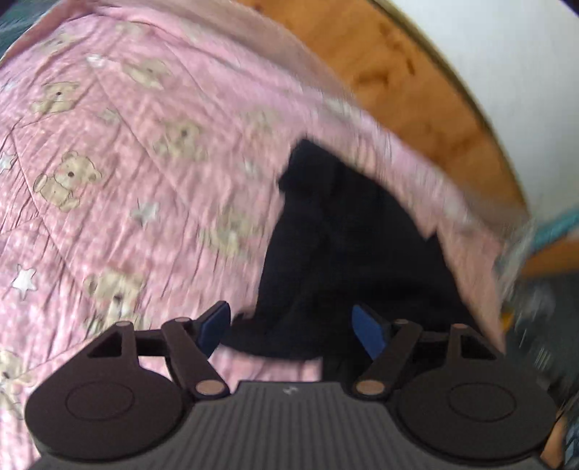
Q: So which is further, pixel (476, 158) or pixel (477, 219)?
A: Pixel (477, 219).
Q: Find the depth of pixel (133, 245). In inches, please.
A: About 8 inches.
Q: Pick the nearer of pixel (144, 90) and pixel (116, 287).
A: Pixel (116, 287).
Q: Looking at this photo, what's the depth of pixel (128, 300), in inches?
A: About 7 inches.
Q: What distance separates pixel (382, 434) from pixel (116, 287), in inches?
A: About 8 inches.
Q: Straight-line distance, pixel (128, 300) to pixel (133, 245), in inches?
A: About 2 inches.
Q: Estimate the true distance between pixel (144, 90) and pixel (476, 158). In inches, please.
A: About 27 inches.
